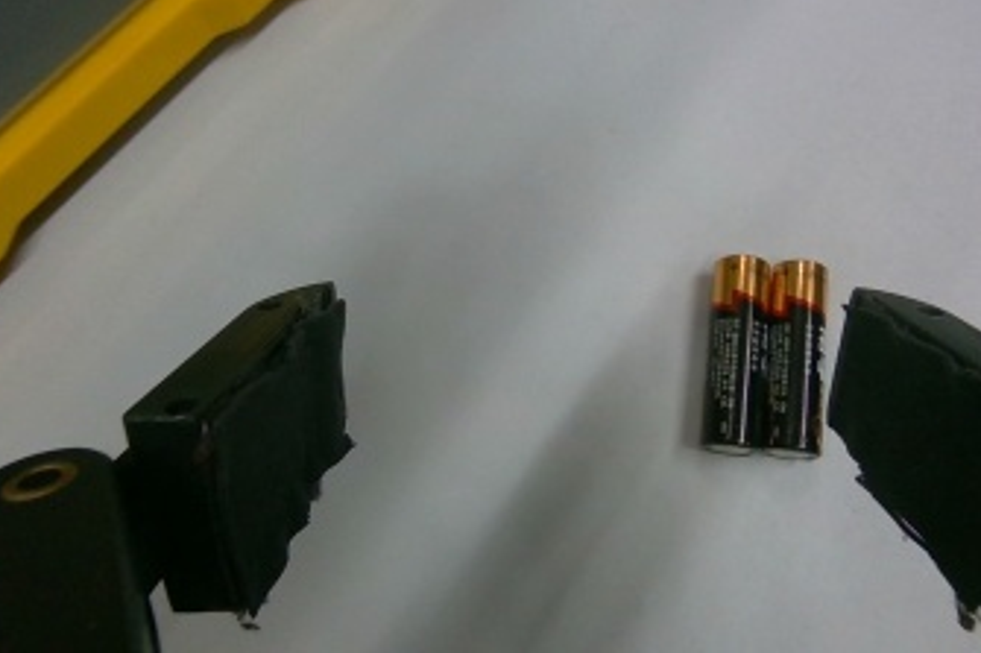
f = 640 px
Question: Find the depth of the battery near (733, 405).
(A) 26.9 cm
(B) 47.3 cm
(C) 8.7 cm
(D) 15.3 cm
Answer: (D)

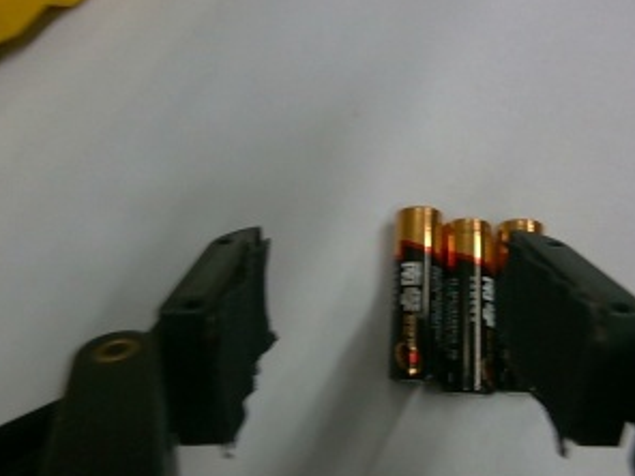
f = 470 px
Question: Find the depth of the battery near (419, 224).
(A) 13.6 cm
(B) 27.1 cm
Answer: (A)

